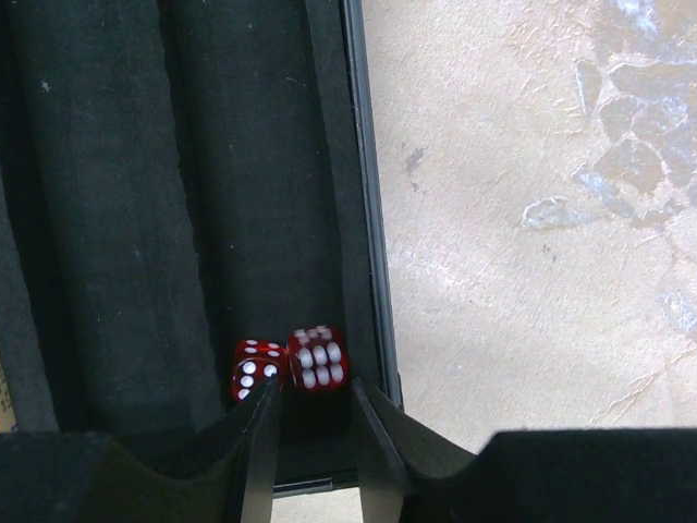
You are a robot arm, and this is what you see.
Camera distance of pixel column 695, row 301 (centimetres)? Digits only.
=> 21.9
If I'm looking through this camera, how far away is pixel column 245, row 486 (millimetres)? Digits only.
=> 71
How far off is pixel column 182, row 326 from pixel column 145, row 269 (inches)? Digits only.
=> 1.2
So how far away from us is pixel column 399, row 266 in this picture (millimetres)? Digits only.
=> 201
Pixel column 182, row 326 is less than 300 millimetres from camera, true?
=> yes
